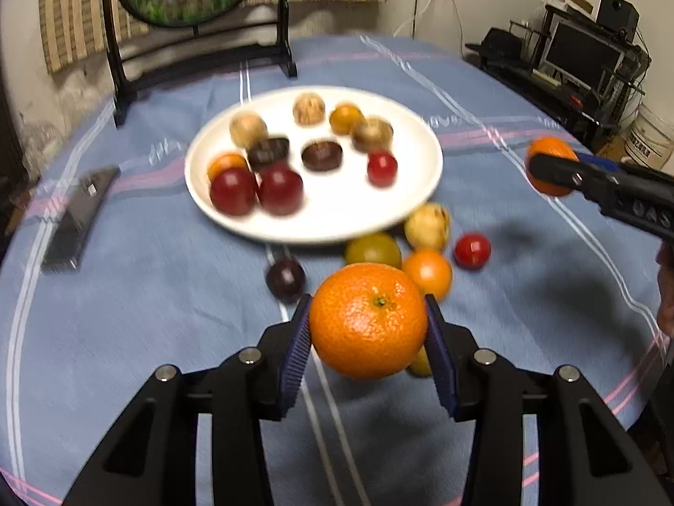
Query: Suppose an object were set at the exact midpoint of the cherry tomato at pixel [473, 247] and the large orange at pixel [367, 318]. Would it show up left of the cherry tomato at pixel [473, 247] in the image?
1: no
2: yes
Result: 2
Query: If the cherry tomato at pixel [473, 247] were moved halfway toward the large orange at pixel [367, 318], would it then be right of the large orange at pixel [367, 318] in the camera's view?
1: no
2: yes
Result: 2
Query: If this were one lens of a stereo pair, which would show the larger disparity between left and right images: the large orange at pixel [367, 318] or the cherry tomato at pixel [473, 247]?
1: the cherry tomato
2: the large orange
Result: 2
